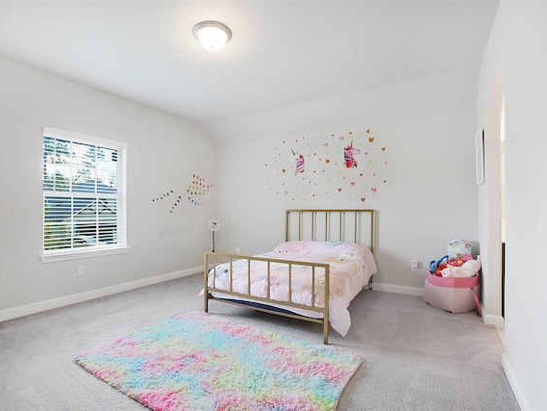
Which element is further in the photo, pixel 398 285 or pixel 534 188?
pixel 398 285

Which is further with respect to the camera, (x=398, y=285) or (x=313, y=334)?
(x=398, y=285)

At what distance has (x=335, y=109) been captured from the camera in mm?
4130

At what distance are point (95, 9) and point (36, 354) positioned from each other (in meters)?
2.63

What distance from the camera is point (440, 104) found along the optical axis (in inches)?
146

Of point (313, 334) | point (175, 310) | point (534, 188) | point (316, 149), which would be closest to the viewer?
point (534, 188)

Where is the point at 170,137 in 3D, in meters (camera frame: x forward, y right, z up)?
(4.65, -1.62, 1.07)

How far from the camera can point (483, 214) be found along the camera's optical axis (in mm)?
3177

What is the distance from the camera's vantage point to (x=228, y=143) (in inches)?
214

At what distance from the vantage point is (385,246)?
4105mm

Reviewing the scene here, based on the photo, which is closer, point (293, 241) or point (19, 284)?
point (19, 284)

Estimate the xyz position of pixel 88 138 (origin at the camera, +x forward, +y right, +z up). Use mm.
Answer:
(3587, -2262, 825)

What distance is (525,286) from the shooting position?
5.51 ft

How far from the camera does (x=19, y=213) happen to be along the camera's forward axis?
2982 mm

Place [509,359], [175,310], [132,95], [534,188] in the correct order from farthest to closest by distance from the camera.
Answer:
[132,95], [175,310], [509,359], [534,188]

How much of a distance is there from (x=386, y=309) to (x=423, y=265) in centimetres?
94

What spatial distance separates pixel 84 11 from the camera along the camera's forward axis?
2.19m

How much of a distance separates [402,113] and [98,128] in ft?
12.8

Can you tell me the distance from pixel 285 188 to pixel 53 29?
3.38m

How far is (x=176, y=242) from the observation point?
474cm

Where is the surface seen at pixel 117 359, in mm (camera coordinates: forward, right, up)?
(2116, -1123, -1107)

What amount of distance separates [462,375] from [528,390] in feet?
1.40

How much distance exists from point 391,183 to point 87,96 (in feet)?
13.2
